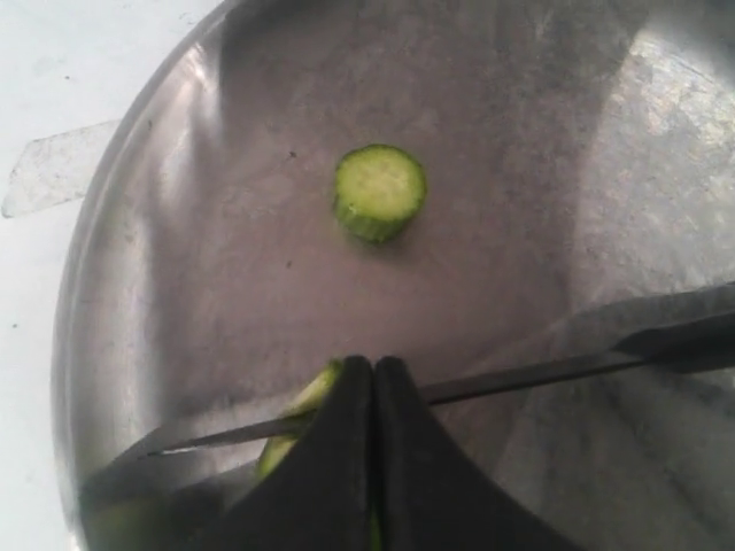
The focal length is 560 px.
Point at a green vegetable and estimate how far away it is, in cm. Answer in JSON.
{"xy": [381, 180], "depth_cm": 14.7}
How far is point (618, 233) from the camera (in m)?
0.168
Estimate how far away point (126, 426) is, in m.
0.131
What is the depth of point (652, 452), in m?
0.149
